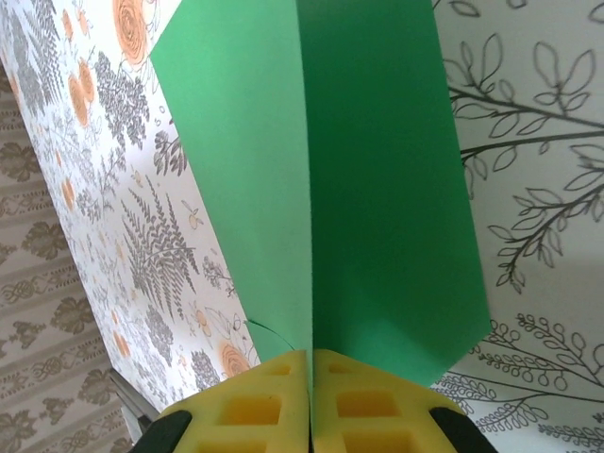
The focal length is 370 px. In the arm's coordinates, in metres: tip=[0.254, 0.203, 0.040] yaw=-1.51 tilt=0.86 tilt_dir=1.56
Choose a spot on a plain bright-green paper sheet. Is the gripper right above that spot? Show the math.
Plain bright-green paper sheet: at (344, 264)
Where the gripper would land: (381, 319)
Gap right in the image ≈ 0.003 m
Gap up in the image ≈ 0.027 m
Image right, in the arm's axes = (cos(yaw), sin(yaw)) = (cos(-1.51), sin(-1.51)) = (0.061, -0.998)
Image up, in the arm's axes = (-sin(yaw), cos(yaw)) = (0.998, 0.061)
Move = gap right × image right + gap up × image up = 0.003 × (0.061, -0.998) + 0.027 × (0.998, 0.061) = (0.027, -0.001) m
Target = tip + move = (0.254, 0.203) + (0.027, -0.001) = (0.281, 0.202) m
Length of the move = √(0.027² + (-0.001)²) = 0.027 m
Lined up (within 0.02 m)? 0.027 ≥ 0.02, so no
